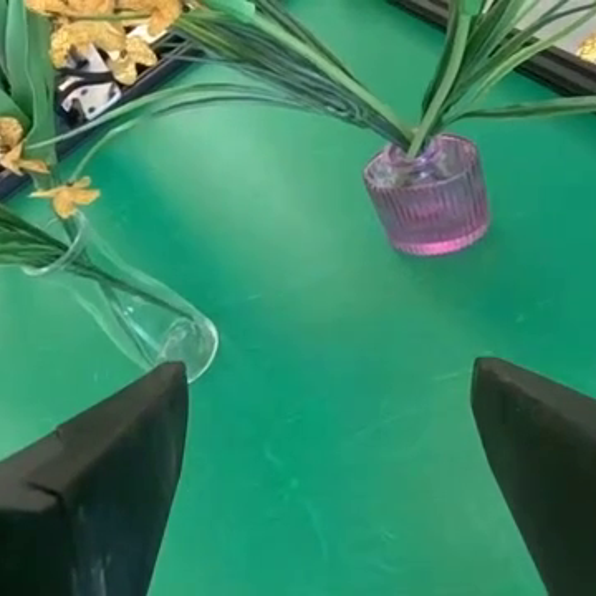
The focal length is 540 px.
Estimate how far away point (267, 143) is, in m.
0.513
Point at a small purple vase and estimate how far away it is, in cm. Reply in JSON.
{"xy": [427, 197], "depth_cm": 32.0}
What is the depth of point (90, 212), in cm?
58.1
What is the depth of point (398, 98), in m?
0.464
